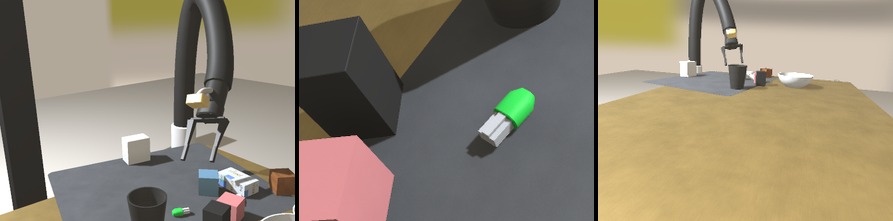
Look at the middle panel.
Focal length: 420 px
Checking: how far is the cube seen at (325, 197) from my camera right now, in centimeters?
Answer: 19.3 centimeters.
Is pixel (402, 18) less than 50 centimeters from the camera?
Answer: Yes.
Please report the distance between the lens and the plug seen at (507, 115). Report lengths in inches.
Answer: 8.8 inches.
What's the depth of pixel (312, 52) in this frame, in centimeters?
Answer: 22.9 centimeters.
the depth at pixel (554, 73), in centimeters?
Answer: 24.6 centimeters.
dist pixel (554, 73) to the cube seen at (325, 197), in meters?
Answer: 0.140 meters.
